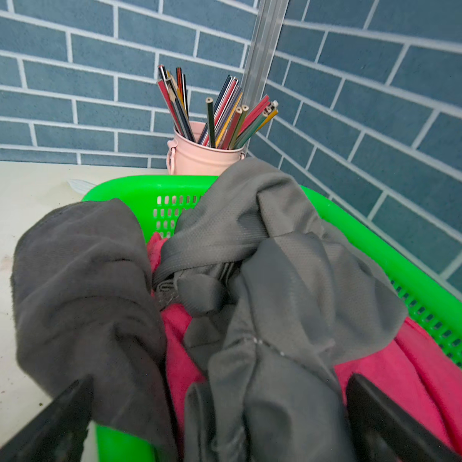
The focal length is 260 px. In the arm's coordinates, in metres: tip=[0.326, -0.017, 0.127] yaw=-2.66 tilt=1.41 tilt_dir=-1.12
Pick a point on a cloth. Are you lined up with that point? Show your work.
Cloth: pixel (86, 313)
Going straight down, the gripper lands: below the image
Offset right in the image: about -0.051 m
Offset up in the image: about 0.021 m
Image right, in the arm's axes = (cos(yaw), sin(yaw)) = (cos(-2.66), sin(-2.66)) = (-0.886, -0.463)
Image up, in the arm's axes = (-sin(yaw), cos(yaw)) = (0.463, -0.886)
Move = offset right * image right + offset up * image up = -0.051 * (-0.886, -0.463) + 0.021 * (0.463, -0.886) = (0.055, 0.005) m
Target = tip + move = (0.326, -0.017) + (0.055, 0.005) = (0.381, -0.012) m
Distance to move = sqrt(0.055^2 + 0.005^2) = 0.055 m
Lined up (within 0.02 m)? 0.055 >= 0.02, so no
